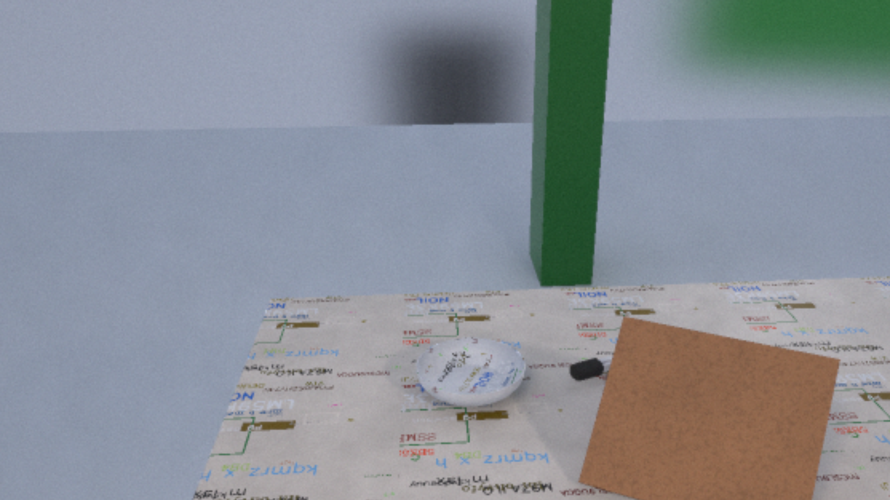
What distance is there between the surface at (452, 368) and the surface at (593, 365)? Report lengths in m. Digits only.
0.124
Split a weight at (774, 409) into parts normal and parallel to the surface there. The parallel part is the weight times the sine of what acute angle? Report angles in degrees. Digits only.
46
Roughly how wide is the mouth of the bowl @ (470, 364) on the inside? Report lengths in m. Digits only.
0.090
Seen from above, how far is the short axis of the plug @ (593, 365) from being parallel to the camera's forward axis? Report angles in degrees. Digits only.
24
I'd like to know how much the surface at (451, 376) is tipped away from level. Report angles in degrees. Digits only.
2
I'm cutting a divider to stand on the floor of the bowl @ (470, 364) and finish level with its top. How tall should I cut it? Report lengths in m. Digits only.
0.020
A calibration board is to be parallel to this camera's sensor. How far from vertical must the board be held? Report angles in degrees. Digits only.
22
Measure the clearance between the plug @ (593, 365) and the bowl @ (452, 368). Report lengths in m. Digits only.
0.045
